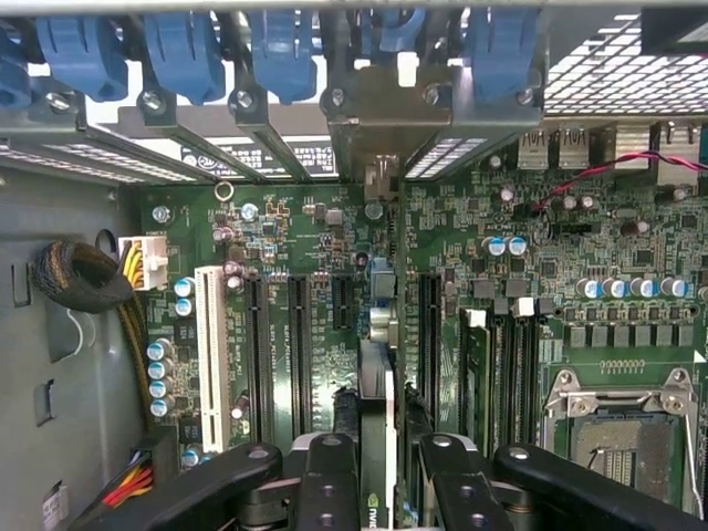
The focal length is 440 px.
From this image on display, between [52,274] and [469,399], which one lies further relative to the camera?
[469,399]

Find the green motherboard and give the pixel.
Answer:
[531,278]

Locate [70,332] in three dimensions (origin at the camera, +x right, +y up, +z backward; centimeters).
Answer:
(-10.7, -2.3, -16.4)

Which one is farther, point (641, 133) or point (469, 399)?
point (469, 399)

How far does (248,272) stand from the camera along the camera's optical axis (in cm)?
20.5

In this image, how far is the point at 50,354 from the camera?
0.507 ft

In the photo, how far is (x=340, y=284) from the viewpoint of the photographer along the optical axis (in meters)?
0.204

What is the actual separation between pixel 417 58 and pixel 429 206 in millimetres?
114

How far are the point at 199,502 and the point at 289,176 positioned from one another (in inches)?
5.31

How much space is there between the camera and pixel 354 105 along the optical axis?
9.5 centimetres

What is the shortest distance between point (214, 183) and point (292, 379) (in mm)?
100

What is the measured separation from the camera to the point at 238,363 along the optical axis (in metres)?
0.210

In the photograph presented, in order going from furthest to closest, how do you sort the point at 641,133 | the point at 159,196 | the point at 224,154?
the point at 159,196, the point at 641,133, the point at 224,154

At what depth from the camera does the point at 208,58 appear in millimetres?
82

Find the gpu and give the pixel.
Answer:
(376,381)

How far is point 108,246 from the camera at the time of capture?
19.3cm

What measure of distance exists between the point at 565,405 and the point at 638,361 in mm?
41

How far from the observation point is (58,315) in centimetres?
15.8

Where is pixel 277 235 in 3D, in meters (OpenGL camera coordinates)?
(-0.036, 0.017, -0.205)
